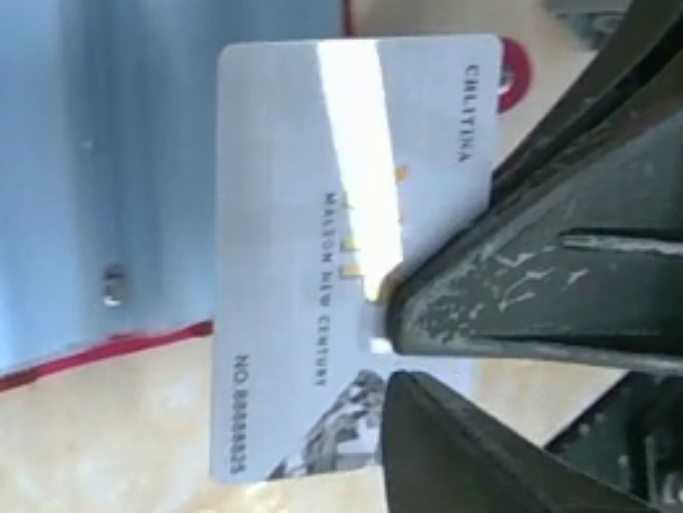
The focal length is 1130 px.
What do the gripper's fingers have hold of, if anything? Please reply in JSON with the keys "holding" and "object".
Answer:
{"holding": true, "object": "silvery-white plastic card"}
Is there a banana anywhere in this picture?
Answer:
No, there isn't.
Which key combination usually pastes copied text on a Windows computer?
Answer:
Ctrl+V
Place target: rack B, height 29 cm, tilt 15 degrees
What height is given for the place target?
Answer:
29 cm
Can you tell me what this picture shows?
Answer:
A black two-fingered gripper pinches a silvery-white card with a bright glare on it, above a pale surface with a light blue, red-edged object on the left.
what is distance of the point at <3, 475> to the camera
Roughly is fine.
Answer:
24cm
